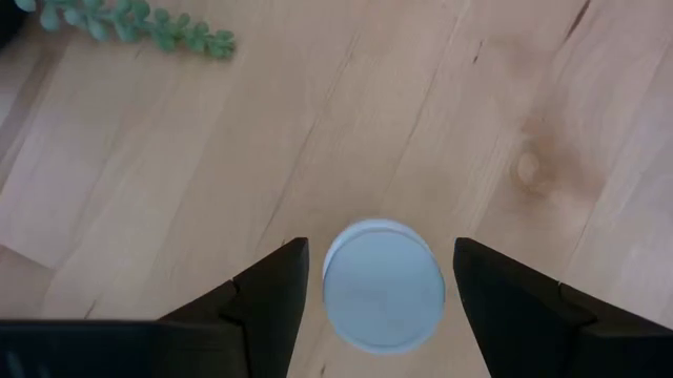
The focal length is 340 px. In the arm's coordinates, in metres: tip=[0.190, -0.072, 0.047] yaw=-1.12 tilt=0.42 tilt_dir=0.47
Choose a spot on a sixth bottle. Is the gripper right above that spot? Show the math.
Sixth bottle: at (381, 284)
Going straight down, the gripper lands at: (371, 251)
Offset right in the picture ≈ 0.002 m
Offset up in the picture ≈ -0.009 m
Picture right, in the arm's axes = (cos(yaw), sin(yaw)) = (cos(-1.12), sin(-1.12)) = (0.436, -0.900)
Picture up, in the arm's axes = (-sin(yaw), cos(yaw)) = (0.900, 0.436)
Move = offset right × picture right + offset up × picture up = 0.002 × (0.436, -0.900) + (-0.009) × (0.900, 0.436) = (-0.007, -0.006) m
Goal = tip + move = (0.190, -0.072) + (-0.007, -0.006) = (0.183, -0.078) m
Length of the move = √((-0.007)² + (-0.006)²) = 0.009 m
Lined up (within 0.02 m)? 0.009 < 0.02, so yes
